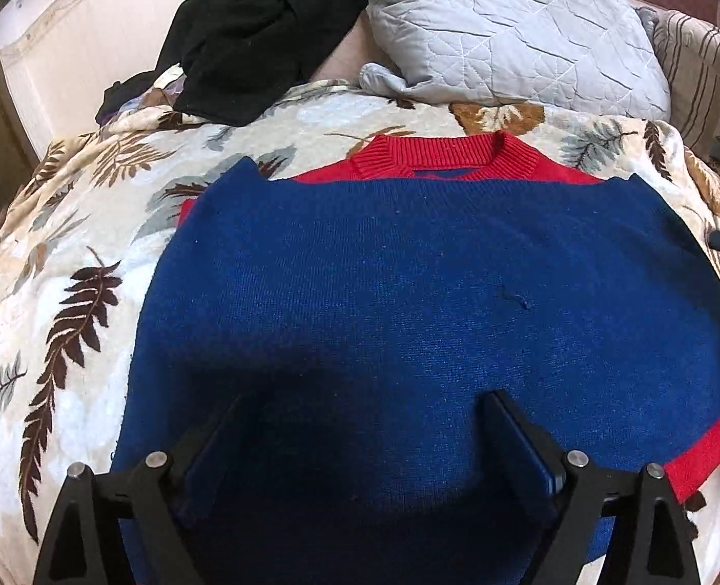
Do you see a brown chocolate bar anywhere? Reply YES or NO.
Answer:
NO.
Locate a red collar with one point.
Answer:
447,155
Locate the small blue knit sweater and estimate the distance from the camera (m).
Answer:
416,283, 0.131m
